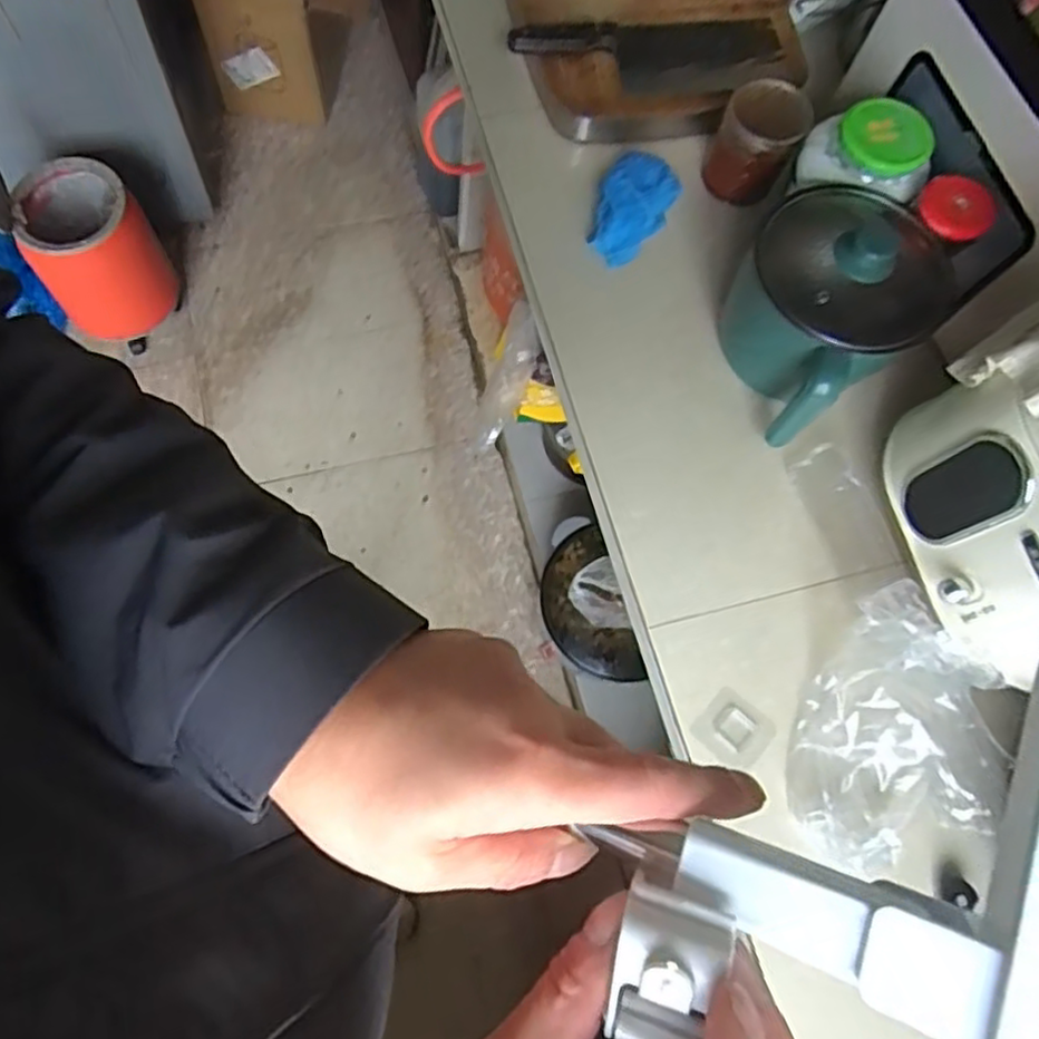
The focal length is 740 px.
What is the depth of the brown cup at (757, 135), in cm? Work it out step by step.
Opposite edges: (792, 84), (715, 198)
True size ~ 14.5 cm
Size in pixels = sqrt((792 - 715)**2 + (198 - 84)**2) = 138 px
Depth = focal length * true size / size in pixels = 740 * 14.5 / 138 = 77.8 cm
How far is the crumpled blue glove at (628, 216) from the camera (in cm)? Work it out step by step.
Opposite edges: (665, 160), (593, 252)
True size ~ 12.3 cm
Size in pixels = sqrt((665 - 593)**2 + (252 - 160)**2) = 117 px
Depth = focal length * true size / size in pixels = 740 * 12.3 / 117 = 77.8 cm
